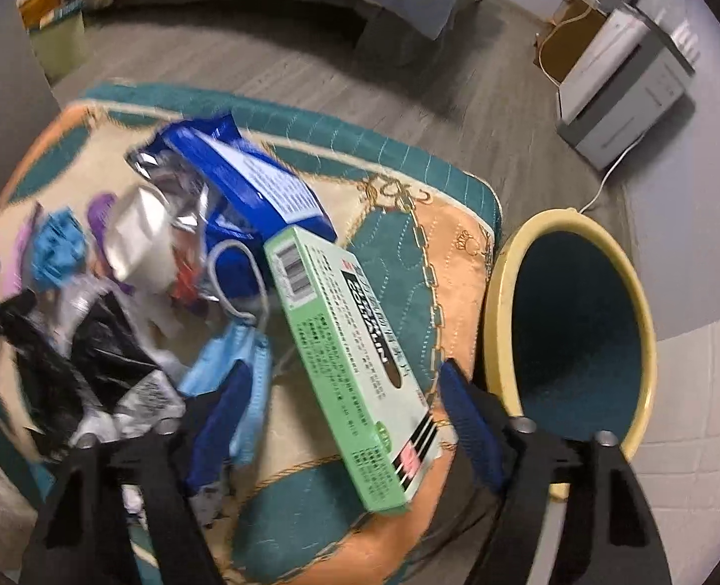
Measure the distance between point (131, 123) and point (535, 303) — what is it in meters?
0.506

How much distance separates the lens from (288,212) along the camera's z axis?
0.481ft

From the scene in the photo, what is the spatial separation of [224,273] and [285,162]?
4.68 inches

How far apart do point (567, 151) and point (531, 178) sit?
1.056ft

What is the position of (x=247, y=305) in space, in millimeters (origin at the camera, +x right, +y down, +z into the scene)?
(-58, 7, 150)

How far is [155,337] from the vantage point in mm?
158

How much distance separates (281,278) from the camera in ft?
0.411

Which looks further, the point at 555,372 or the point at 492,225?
the point at 555,372

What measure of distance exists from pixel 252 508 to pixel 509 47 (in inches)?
69.48

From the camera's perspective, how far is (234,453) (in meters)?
0.127

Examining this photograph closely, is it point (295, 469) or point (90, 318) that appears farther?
point (295, 469)

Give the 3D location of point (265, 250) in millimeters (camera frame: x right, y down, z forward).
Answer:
(-41, -19, 130)

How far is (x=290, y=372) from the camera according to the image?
17.4cm

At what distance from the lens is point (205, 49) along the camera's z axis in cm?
57.7

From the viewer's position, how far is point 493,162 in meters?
0.620

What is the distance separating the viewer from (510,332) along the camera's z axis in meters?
0.180

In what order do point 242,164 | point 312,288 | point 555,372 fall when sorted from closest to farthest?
point 312,288
point 242,164
point 555,372

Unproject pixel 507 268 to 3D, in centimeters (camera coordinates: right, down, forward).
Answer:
(10.2, -1.6, 19.4)

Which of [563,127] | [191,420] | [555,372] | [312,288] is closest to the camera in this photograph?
[191,420]

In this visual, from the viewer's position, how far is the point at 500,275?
195 mm

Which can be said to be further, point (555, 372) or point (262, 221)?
point (555, 372)

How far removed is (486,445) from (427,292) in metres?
0.136
